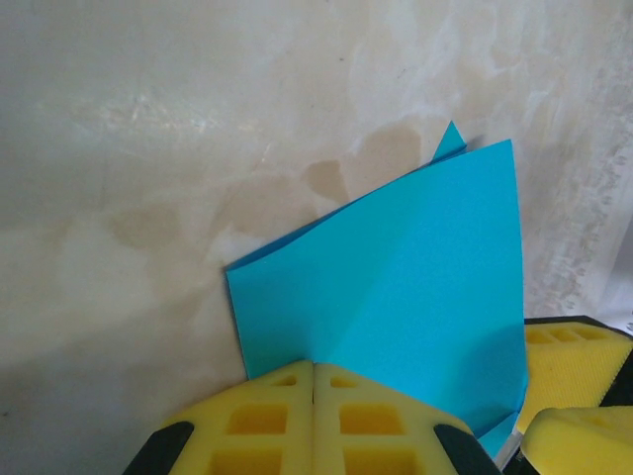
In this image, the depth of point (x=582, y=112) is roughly 19.6 centimetres.
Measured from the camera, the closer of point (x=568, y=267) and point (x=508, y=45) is point (x=508, y=45).
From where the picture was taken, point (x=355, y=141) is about 8.2 centimetres away.
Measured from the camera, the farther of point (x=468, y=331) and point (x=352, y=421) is point (x=468, y=331).
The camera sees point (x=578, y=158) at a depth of 21.8 centimetres.
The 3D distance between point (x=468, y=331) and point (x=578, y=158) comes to 15.8 centimetres.
